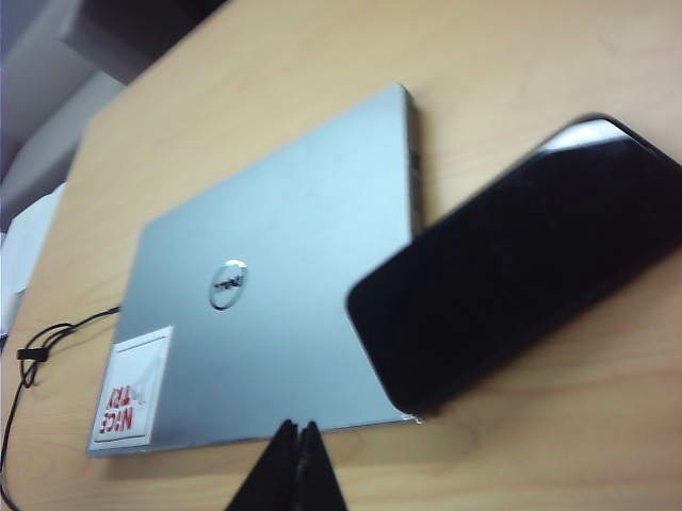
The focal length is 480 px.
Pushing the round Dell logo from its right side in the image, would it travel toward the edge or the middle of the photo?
the edge
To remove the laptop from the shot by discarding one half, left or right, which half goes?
left
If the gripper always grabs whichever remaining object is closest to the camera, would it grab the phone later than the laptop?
no
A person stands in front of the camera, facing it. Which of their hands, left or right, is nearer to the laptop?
right
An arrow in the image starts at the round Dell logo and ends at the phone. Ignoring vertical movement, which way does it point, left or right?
right
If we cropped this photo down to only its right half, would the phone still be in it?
yes
